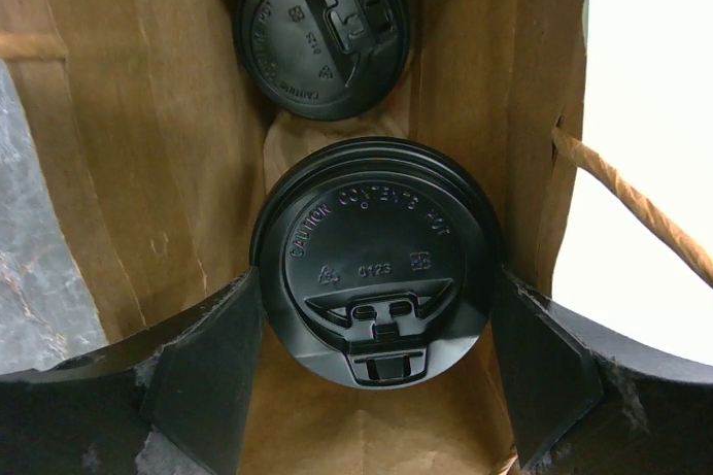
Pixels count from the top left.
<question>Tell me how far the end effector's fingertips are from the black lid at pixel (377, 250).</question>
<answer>1.2cm</answer>
